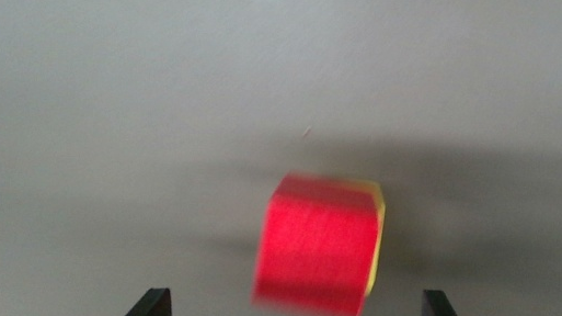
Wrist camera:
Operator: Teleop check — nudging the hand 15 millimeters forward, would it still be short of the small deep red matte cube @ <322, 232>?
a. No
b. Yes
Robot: b.
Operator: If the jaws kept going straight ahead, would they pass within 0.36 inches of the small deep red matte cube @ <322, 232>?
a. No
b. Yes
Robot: a.
